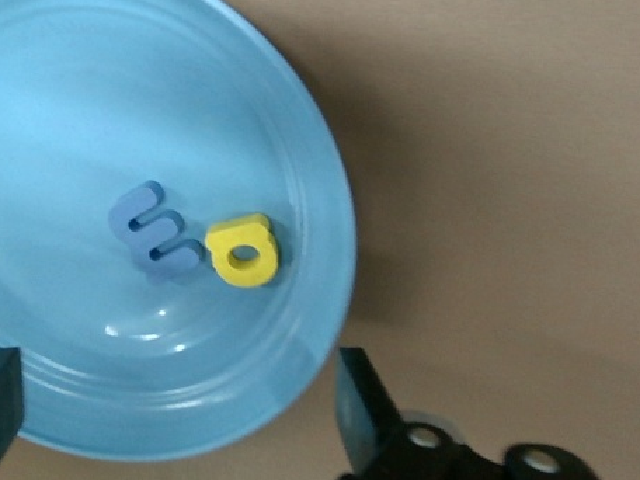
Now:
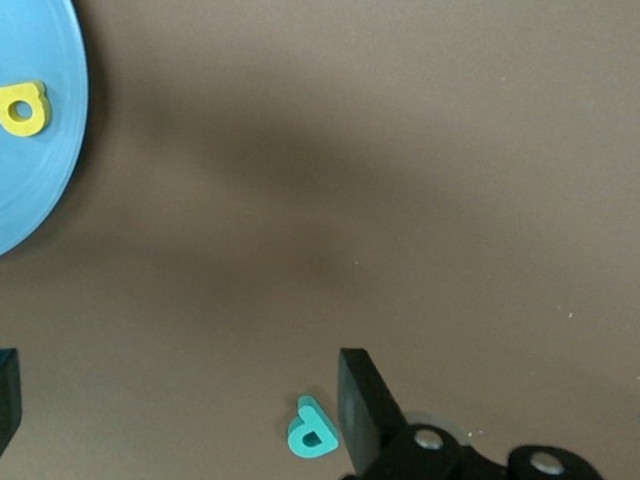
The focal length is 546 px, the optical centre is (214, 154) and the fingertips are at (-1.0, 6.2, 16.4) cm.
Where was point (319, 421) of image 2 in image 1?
out of view
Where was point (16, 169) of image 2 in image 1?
[245, 325]
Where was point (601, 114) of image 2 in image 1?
out of view
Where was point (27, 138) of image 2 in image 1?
[255, 288]
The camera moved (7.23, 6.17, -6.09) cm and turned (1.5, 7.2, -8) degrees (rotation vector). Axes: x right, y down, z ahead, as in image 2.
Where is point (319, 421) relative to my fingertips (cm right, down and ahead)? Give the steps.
In image 1: out of view, so can't triangulate
Estimated depth ~ 28.7 cm
Right of the camera = (x - centre x) * depth / focal length = (319 - 214) * 28.7 / 546 = 5.5 cm
Down from the camera = (y - centre y) * depth / focal length = (421 - 154) * 28.7 / 546 = 14.0 cm
Offset = (right, down, depth) - fingertips = (5.5, 14.0, 28.7) - (-1.0, 6.2, 16.4) = (6.5, 7.8, 12.3) cm
Between the fingers? no
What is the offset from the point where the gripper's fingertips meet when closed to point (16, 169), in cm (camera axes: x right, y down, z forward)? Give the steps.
In image 1: (245, 325)
Lens distortion: small
Without the rotation = (245, 325) rotated by (-1.5, -7.2, 8) degrees = (151, 339)
Disparity in y = 339 - 169 = 170 px
Pixels from centre = 339 - 154 = 185 px
Depth = (focal length * move down - pixels from centre * move ahead) / disparity = (546 * 6.17 - 185 * (-6.09)) / 170 = (3368.82 - (-1126.65)) / 170 = 4495.47 / 170 = 26.4 cm
Right of the camera = (x - centre x) * depth / focal length = (16 - 214) * 26.4 / 546 = -9.6 cm
Down from the camera = (y - centre y) * depth / focal length = (169 - 154) * 26.4 / 546 = 0.7 cm
Offset = (right, down, depth) - fingertips = (-9.6, 0.7, 26.4) - (-1.0, 6.2, 16.4) = (-8.6, -5.5, 10.0) cm
Between the fingers? no
